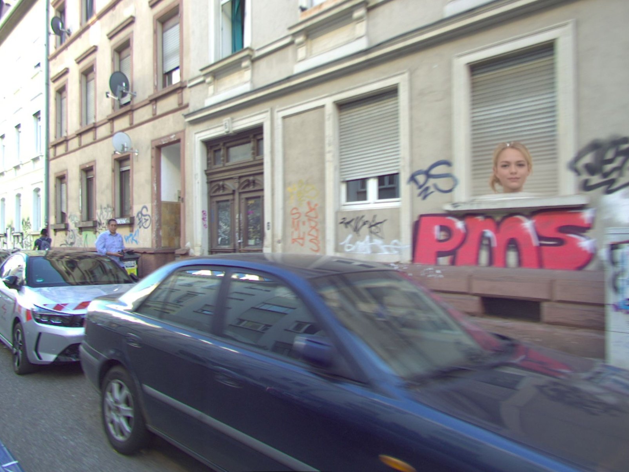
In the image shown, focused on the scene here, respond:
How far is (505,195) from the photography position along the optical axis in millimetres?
5330

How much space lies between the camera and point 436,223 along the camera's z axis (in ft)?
18.6

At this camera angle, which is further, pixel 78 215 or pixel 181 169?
pixel 78 215

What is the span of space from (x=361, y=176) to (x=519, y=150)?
89.5 inches

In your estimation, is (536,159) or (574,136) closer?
(574,136)

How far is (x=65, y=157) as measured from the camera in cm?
1414

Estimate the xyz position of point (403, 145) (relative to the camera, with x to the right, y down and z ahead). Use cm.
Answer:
(133, -131, 596)

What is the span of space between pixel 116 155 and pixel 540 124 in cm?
1108

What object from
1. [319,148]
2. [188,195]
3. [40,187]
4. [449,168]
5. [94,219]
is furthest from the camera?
[40,187]

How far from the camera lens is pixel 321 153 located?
6.92 meters

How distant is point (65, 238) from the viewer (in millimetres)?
14158

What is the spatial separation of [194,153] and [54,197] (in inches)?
373

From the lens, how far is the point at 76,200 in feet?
44.5

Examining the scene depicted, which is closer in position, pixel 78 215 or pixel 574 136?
pixel 574 136

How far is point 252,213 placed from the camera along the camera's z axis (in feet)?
27.3

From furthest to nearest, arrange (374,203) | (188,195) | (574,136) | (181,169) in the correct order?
(181,169) → (188,195) → (374,203) → (574,136)

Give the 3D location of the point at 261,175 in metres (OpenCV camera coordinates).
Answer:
(-1.10, -1.22, 8.09)

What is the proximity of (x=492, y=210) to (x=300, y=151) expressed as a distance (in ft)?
11.3

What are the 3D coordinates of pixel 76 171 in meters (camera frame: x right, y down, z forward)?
(-8.59, -2.24, 13.58)

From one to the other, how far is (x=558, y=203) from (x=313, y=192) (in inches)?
144

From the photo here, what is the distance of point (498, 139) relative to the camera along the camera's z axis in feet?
17.5

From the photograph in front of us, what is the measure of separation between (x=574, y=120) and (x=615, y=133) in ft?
1.36

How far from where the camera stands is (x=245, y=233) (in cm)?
835
